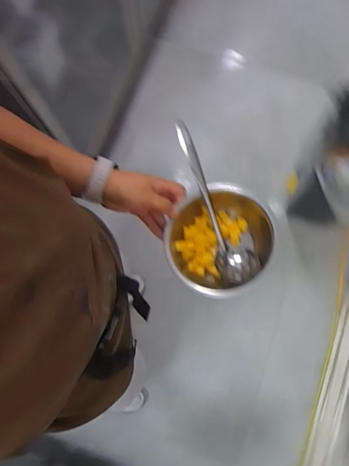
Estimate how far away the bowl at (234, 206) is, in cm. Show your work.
Edge pixels: (217, 182), (217, 298)
True span parallel to the image plane ≈ 17.6 cm
Span in pixels = 298 − 182 = 116 px
Focal length ≈ 360 px
Depth = focal length × true span ÷ span in pixels = 360 × 17.6 ÷ 116 = 54.6 cm
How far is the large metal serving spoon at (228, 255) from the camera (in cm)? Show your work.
Edge pixels: (181, 121), (235, 285)
True span parallel to the image plane ≈ 25.8 cm
Span in pixels = √((235 − 181)² + (285 − 121)²) = 173 px
Depth = focal length × true span ÷ span in pixels = 360 × 25.8 ÷ 173 = 53.7 cm
